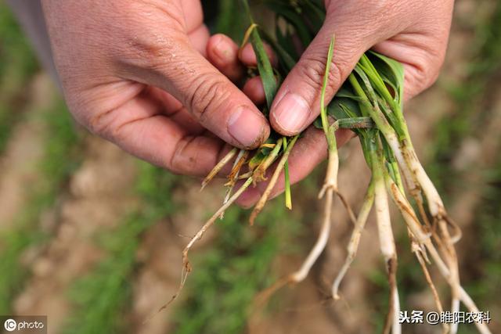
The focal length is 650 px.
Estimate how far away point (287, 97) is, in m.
0.34
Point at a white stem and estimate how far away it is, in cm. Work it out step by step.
Pixel: (354, 240)
Opposite edges: (333, 296), (373, 185)
Size in the image = √((373 − 333)² + (296 − 185)²) = 118 px
Actual size ≈ 5.6 cm
Distance from the camera = focal length × actual size ÷ size in the image = 650 × 5.6 ÷ 118 = 30.8 cm
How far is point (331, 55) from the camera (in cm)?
33.3
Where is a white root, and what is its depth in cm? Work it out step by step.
Pixel: (196, 238)
Opposite edges: (146, 321), (250, 177)
Size in the image = √((250 − 146)² + (321 − 177)²) = 178 px
Actual size ≈ 8.9 cm
Distance from the camera = focal length × actual size ÷ size in the image = 650 × 8.9 ÷ 178 = 32.5 cm
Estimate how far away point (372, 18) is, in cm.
33.2
